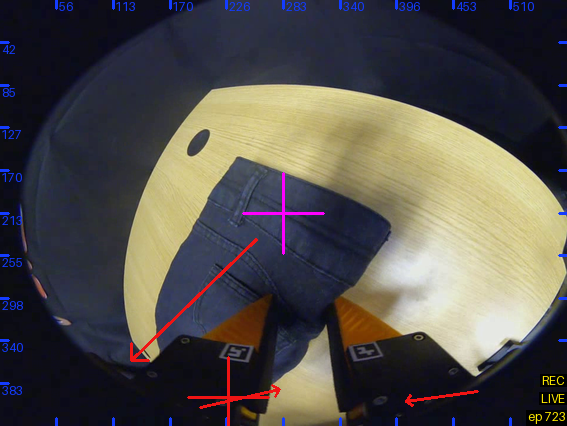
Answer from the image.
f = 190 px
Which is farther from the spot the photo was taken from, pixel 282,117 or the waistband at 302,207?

pixel 282,117

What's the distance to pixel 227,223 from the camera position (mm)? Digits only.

172

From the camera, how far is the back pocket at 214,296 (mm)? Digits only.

157

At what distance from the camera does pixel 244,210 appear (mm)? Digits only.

165

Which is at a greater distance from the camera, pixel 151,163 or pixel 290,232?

pixel 151,163

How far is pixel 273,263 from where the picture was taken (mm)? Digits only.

141

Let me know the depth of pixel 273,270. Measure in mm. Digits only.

139

